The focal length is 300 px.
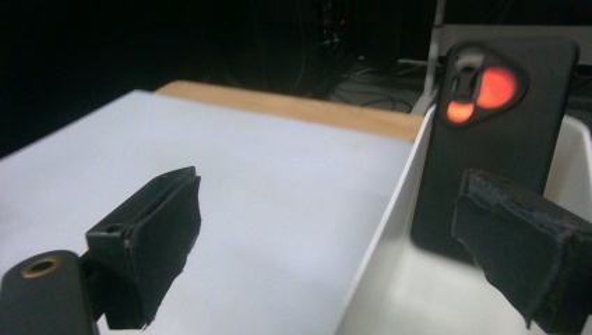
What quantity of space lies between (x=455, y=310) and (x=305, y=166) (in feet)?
0.671

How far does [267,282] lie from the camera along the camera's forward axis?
247 mm

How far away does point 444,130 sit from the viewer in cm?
23.1

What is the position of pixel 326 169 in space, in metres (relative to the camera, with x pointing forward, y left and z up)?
(0.348, -0.036, -0.003)

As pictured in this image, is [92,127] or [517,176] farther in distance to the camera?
[92,127]

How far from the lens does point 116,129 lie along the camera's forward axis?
0.492 m

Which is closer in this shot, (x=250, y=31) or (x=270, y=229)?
(x=270, y=229)

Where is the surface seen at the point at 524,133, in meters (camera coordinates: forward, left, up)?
(0.207, -0.158, 0.023)

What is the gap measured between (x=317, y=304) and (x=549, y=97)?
0.215 metres

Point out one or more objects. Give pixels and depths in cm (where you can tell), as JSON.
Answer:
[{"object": "phone case", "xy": [499, 140], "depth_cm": 21.4}, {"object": "white bin", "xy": [391, 231]}]

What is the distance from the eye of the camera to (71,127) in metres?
0.515

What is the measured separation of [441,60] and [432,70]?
0.067m

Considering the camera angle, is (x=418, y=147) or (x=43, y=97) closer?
(x=418, y=147)

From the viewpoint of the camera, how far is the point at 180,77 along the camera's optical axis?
1.497 metres

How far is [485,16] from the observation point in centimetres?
139.7

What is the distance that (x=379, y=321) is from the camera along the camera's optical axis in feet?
0.688

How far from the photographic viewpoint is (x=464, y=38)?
4.542 feet

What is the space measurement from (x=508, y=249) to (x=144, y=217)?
88 mm
